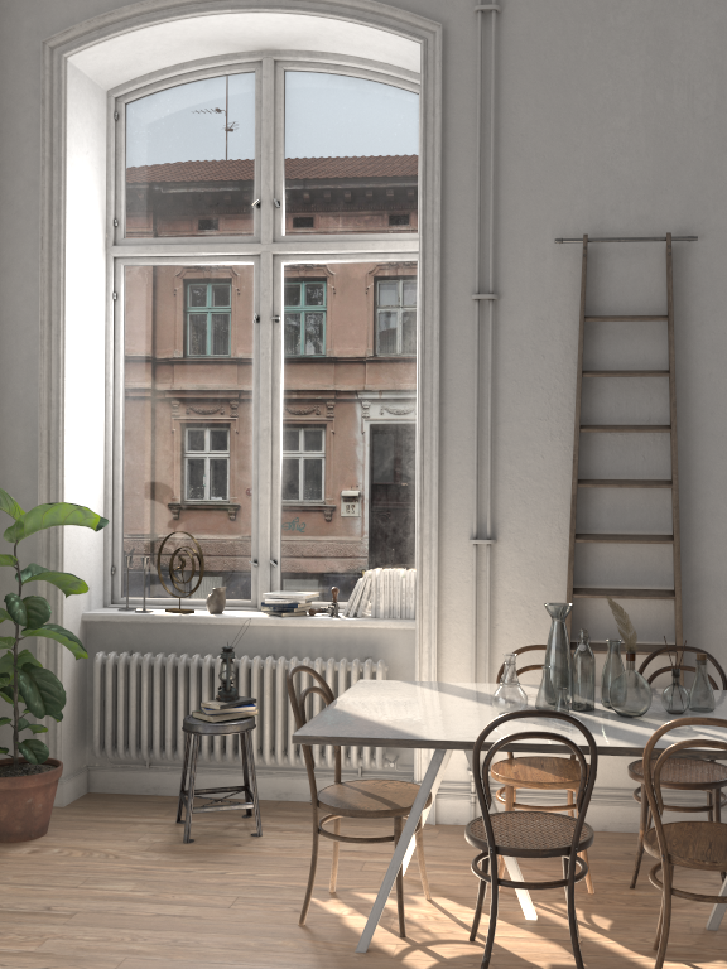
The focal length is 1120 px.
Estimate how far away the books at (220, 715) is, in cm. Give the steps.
Opposite edges: (191, 717), (257, 711)
True size ≈ 31.1 cm
Size in pixels = √((257 - 191)² + (717 - 711)²) = 66 px
Depth = focal length × true size / size in pixels = 1120 × 31.1 / 66 = 527.8 cm
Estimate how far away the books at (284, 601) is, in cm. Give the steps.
Opposite edges: (262, 601), (306, 602)
True size ≈ 22.7 cm
Size in pixels = √((306 - 262)² + (602 - 601)²) = 44 px
Depth = focal length × true size / size in pixels = 1120 × 22.7 / 44 = 577.8 cm
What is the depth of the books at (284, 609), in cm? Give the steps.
Opposite edges: (260, 608), (309, 608)
True size ≈ 25.1 cm
Size in pixels = 309 - 260 = 49 px
Depth = focal length × true size / size in pixels = 1120 × 25.1 / 49 = 573.7 cm
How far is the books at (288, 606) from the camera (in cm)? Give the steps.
Opposite edges: (260, 607), (310, 607)
True size ≈ 25.7 cm
Size in pixels = 310 - 260 = 50 px
Depth = focal length × true size / size in pixels = 1120 × 25.7 / 50 = 575.7 cm
